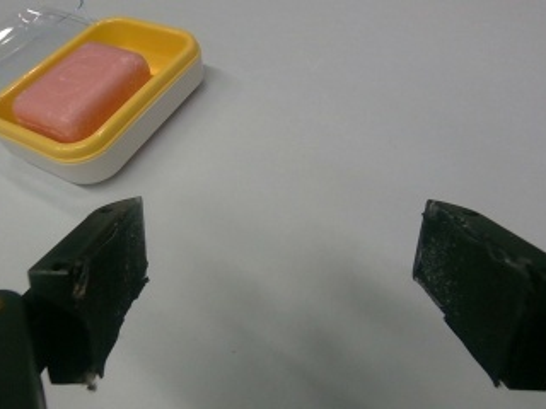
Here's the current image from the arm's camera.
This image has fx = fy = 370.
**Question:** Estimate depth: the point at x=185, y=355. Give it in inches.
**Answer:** 6.5 in.

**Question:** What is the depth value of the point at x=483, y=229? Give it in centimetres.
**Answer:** 8.1 cm.

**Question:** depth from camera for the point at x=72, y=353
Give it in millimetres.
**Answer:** 65 mm.

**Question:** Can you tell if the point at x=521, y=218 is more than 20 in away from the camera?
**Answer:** No.

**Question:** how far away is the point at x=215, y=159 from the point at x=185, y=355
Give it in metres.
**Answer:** 0.119 m.

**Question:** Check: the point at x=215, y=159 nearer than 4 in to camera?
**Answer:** No.

